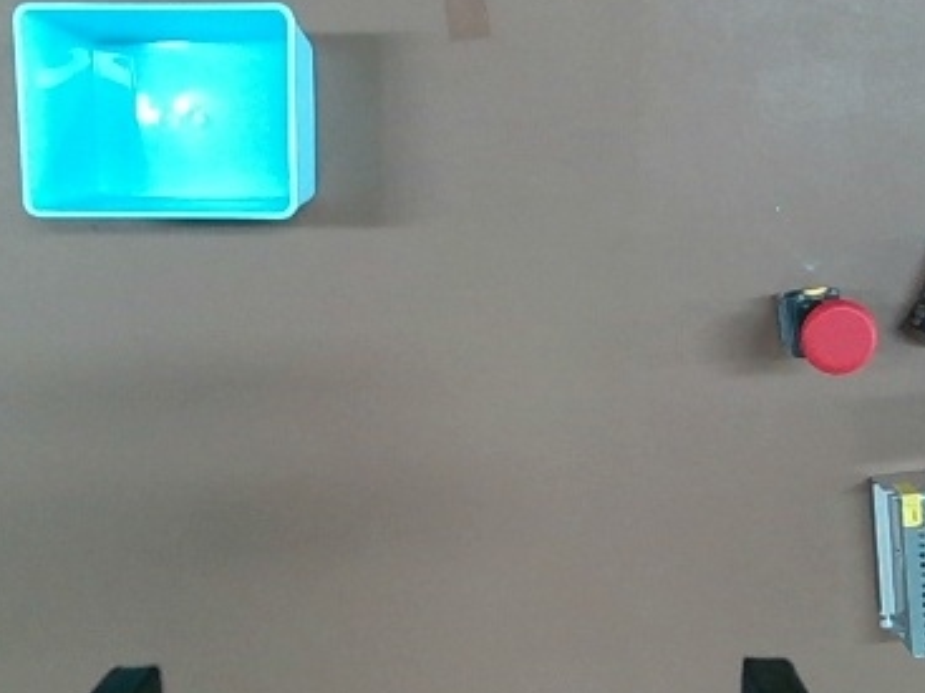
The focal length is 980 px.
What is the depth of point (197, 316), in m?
0.579
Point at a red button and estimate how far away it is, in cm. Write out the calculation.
Pixel: (840, 336)
Endpoints: (800, 337), (878, 337)
Apparent size = 878 − 800 = 78 px
Real size ≈ 4.0 cm
Distance from the camera = focal length × real size / apparent size = 980 × 4.0 / 78 = 50.3 cm
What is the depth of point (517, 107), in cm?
55.9
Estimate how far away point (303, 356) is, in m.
0.581
